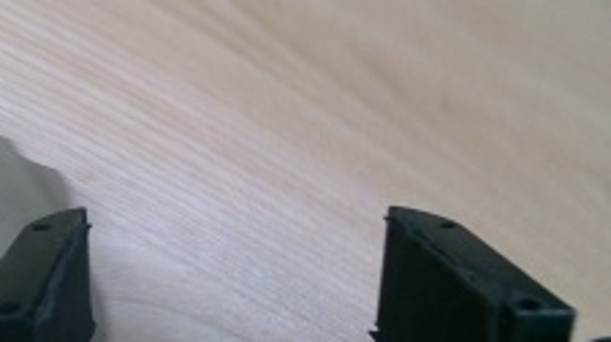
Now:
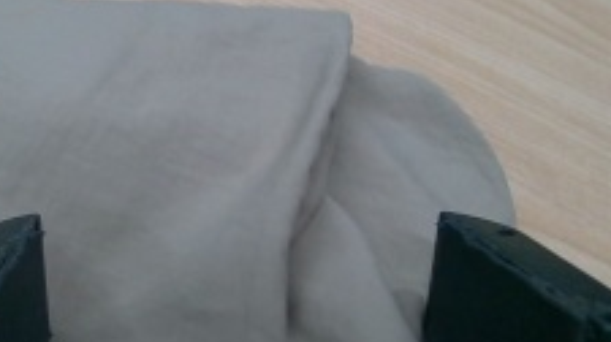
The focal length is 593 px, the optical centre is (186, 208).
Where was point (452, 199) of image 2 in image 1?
hidden
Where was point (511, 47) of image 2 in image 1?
[171, 56]
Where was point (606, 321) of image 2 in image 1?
on the gripper
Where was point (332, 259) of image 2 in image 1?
out of view
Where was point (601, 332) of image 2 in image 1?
on the gripper
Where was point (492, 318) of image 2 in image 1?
on the gripper
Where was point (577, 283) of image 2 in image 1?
on the gripper
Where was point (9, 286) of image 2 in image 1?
on the gripper
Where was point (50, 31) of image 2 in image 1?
out of view
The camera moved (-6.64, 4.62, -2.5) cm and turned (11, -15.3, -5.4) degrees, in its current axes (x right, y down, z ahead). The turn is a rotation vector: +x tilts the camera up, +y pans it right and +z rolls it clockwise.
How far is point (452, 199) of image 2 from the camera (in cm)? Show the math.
Same point in image 1: hidden, so can't triangulate
Depth by eye ≈ 14.9 cm
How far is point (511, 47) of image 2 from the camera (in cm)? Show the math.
Same point in image 1: (171, 56)
Lens distortion: small
With the camera's turn undone = (171, 56) rotated by (-11, 15.3, 5.4) degrees = (340, 177)
Shift in x = 340 - 511 = -171 px
Pixels from centre = 340 - 186 = 154 px
Depth = (focal length * move right - pixels from centre * move ahead) / shift = (593 * (-6.64) - 154 * (-2.5)) / (-171) = (-3937.52 - (-385)) / (-171) = -3552.52 / (-171) = 20.8 cm
